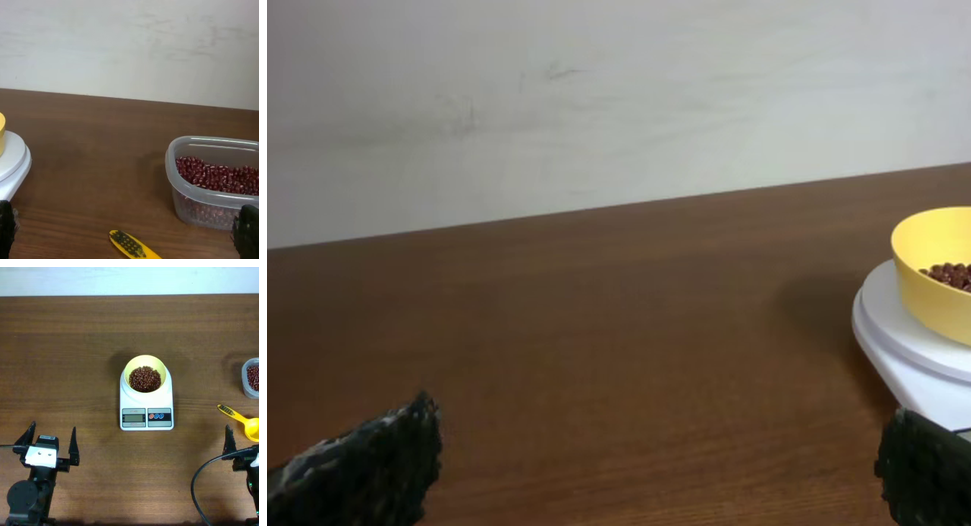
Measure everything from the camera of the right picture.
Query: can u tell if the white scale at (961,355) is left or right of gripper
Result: Confirmed: right.
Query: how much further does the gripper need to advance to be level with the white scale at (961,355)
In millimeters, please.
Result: 161 millimeters more.
